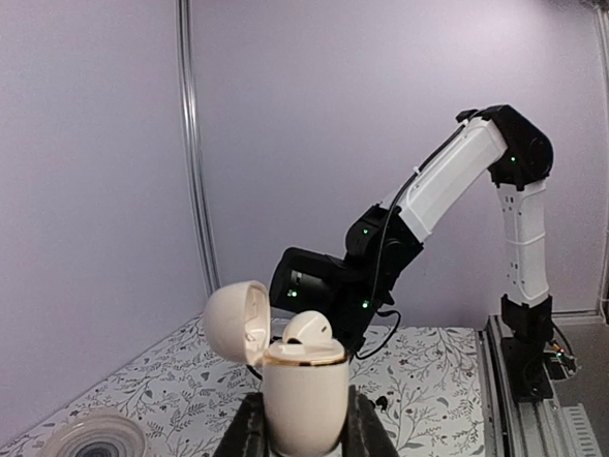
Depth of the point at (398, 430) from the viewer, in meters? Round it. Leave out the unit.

0.44

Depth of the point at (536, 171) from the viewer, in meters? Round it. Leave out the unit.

0.39

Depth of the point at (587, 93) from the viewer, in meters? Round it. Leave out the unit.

0.54

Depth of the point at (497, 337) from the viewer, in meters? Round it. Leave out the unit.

0.63

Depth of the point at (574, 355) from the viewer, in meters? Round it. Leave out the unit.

0.50

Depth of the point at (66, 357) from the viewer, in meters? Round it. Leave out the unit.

0.54

